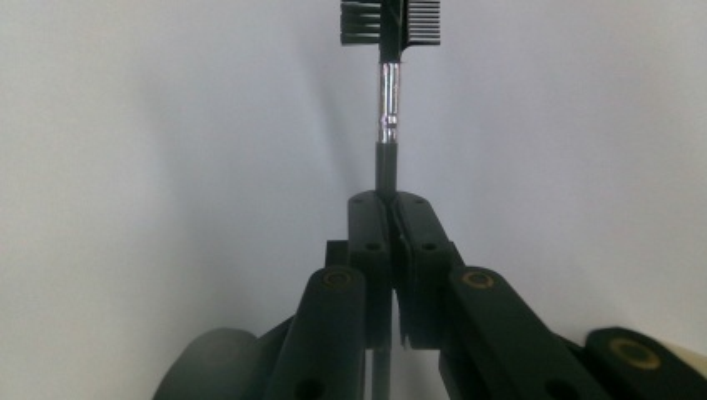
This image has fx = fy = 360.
**For this image, determine the depth of the spot at pixel column 569, row 224. Measure in meters.**
0.155 meters.

**How far does the spot at pixel column 616, row 237 lie from the point of view of this shot in meters?**
Maybe 0.155 meters.

**Find the depth of the spot at pixel column 37, row 177. Measure in meters.**
Somewhere near 0.155 meters.

